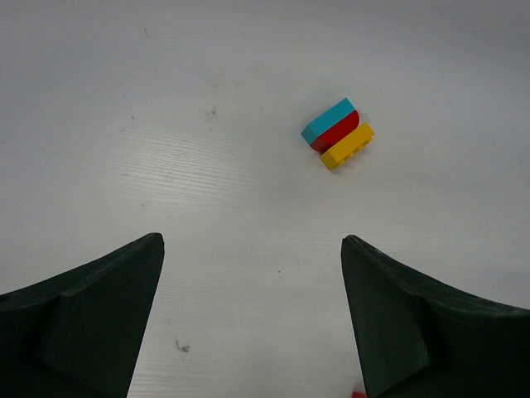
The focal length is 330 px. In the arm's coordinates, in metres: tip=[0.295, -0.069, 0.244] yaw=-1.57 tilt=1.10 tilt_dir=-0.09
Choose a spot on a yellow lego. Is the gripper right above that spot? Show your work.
Yellow lego: at (334, 157)
Spot straight below the gripper: (220, 259)
Error right in the image ≈ 0.125 m
Error up in the image ≈ 0.117 m
Image right, in the arm's axes = (cos(yaw), sin(yaw)) = (cos(-1.57), sin(-1.57)) = (0.001, -1.000)
Image up, in the arm's axes = (-sin(yaw), cos(yaw)) = (1.000, 0.001)
Move = error right * image right + error up * image up = 0.125 * (0.001, -1.000) + 0.117 * (1.000, 0.001) = (0.117, -0.125) m
New position = tip + move = (0.295, -0.069) + (0.117, -0.125) = (0.412, -0.194) m
Length of the move = sqrt(0.117^2 + (-0.125)^2) = 0.171 m
Lined up (within 0.02 m)? 0.171 >= 0.02, so no
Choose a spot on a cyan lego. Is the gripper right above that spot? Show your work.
Cyan lego: at (335, 114)
Spot straight below the gripper: (220, 259)
Error right in the image ≈ 0.128 m
Error up in the image ≈ 0.171 m
Image right, in the arm's axes = (cos(yaw), sin(yaw)) = (cos(-1.57), sin(-1.57)) = (0.001, -1.000)
Image up, in the arm's axes = (-sin(yaw), cos(yaw)) = (1.000, 0.001)
Move = error right * image right + error up * image up = 0.128 * (0.001, -1.000) + 0.171 * (1.000, 0.001) = (0.171, -0.128) m
New position = tip + move = (0.295, -0.069) + (0.171, -0.128) = (0.466, -0.197) m
Length of the move = sqrt(0.171^2 + (-0.128)^2) = 0.214 m
Lined up (within 0.02 m)? 0.214 >= 0.02, so no
